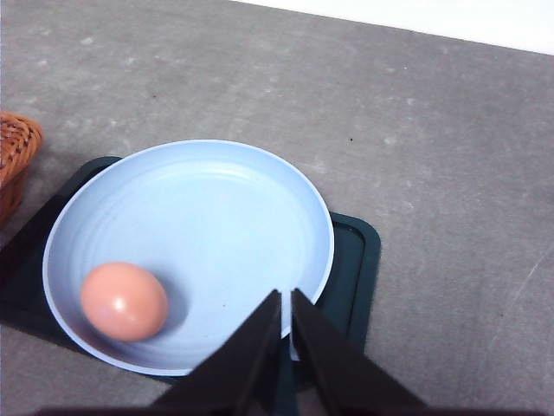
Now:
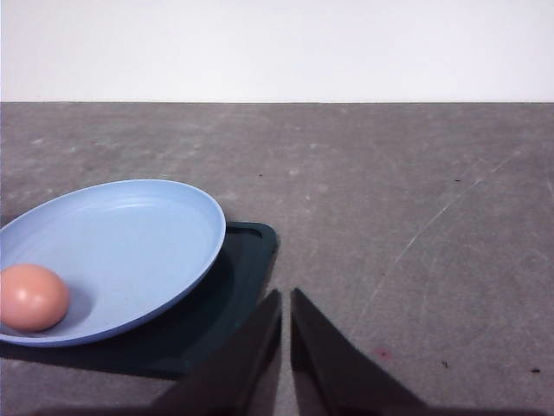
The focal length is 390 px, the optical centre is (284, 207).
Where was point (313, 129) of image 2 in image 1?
[409, 75]
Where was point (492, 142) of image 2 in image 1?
out of view
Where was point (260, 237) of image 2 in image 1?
[363, 240]
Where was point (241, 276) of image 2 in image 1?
[344, 292]
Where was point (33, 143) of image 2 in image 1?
[83, 43]
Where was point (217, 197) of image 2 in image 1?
[304, 165]
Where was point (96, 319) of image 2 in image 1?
[194, 329]
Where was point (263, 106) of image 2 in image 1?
[346, 25]
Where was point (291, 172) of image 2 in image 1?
[387, 141]
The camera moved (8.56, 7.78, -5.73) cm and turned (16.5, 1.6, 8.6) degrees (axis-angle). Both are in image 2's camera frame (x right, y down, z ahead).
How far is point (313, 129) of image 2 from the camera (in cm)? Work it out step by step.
Same point in image 1: (409, 75)
Lens distortion: small
Corrected for the turn = (409, 75) rotated by (-16.5, -1.6, -8.6) degrees = (379, 177)
Shift in x = 379 - 313 = 66 px
Pixels from centre = 379 - 284 = 95 px
Depth = (focal length * move right - pixels from centre * move ahead) / shift = (390 * 8.56 - 95 * (-5.73)) / 66 = (3338.4 - (-544.35)) / 66 = 3882.75 / 66 = 58.8 cm
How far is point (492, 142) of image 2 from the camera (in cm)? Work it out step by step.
Same point in image 1: out of view, so can't triangulate
Estimated depth: about 52.5 cm
